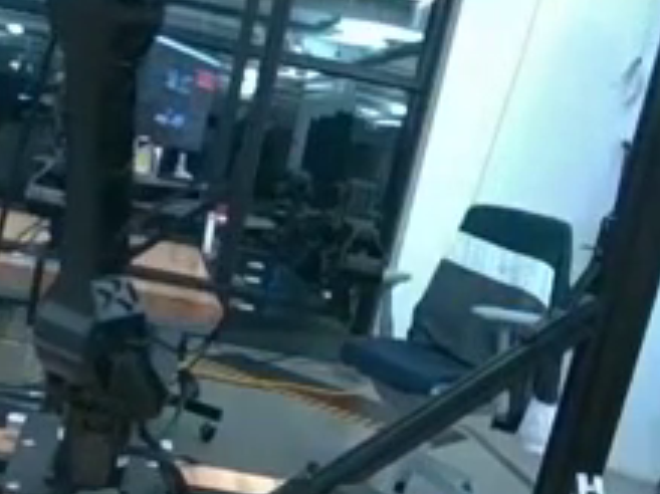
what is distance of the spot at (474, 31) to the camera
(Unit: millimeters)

It's 4263 millimeters away.

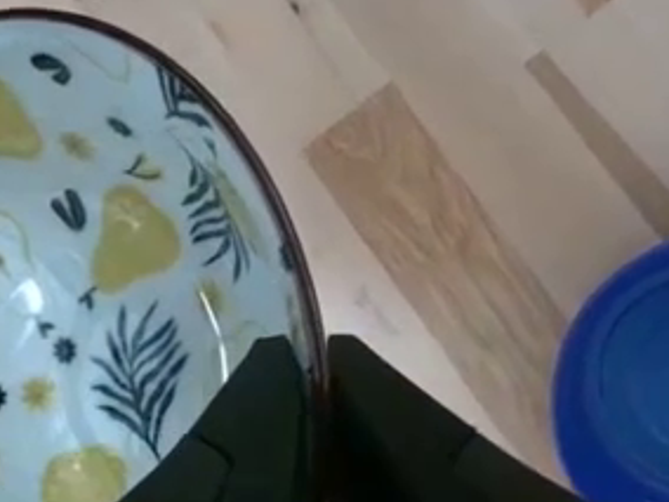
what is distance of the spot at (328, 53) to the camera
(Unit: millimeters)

It's 334 millimeters away.

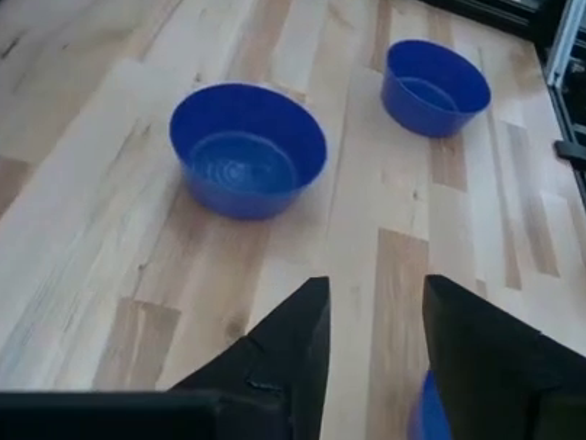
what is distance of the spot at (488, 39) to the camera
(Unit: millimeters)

It's 681 millimeters away.

